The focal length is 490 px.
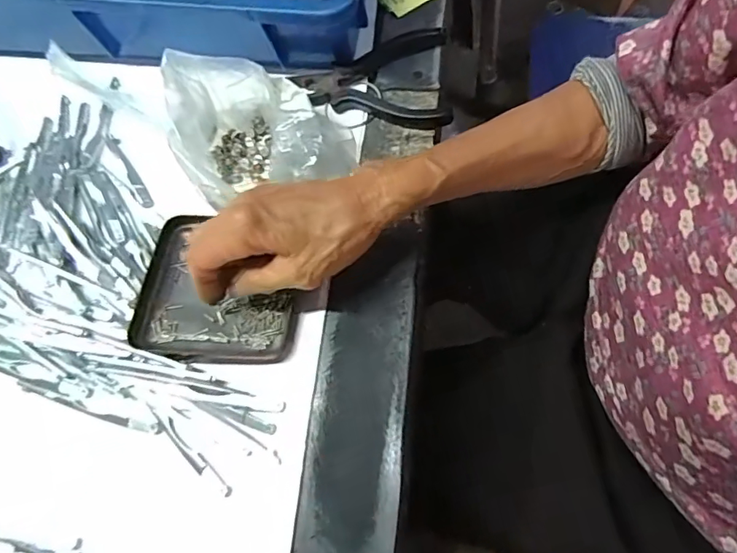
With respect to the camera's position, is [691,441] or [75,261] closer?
[691,441]

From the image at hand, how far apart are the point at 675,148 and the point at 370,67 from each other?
24.8 centimetres

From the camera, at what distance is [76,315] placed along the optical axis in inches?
14.13

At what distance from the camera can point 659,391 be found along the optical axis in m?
0.26

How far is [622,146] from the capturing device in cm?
31.5

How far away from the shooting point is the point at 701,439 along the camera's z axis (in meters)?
0.23

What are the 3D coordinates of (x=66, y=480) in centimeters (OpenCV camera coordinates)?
(-17.6, 12.2, 32.6)

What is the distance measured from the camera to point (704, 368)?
0.23 m

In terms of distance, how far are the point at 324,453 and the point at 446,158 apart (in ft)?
0.61

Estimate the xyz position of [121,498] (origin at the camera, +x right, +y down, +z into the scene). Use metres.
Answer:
(-0.140, 0.129, 0.312)

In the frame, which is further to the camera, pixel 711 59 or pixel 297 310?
pixel 297 310

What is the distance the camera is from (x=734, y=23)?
22.1cm

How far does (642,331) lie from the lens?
277 millimetres

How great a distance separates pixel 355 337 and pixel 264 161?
0.17m

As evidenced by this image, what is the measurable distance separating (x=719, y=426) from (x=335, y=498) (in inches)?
7.92

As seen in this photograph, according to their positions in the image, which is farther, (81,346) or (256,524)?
(81,346)

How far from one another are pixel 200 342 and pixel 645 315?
0.28 m

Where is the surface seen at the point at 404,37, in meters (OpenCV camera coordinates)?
(0.032, -0.194, 0.399)

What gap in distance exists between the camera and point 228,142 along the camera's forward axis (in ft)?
1.32

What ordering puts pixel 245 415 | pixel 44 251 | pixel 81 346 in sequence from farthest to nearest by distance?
pixel 44 251 > pixel 81 346 > pixel 245 415

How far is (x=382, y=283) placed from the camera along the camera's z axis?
322 millimetres

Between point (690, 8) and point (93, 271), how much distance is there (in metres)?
0.41

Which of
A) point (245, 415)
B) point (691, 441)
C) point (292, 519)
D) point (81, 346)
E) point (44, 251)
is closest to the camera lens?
point (691, 441)
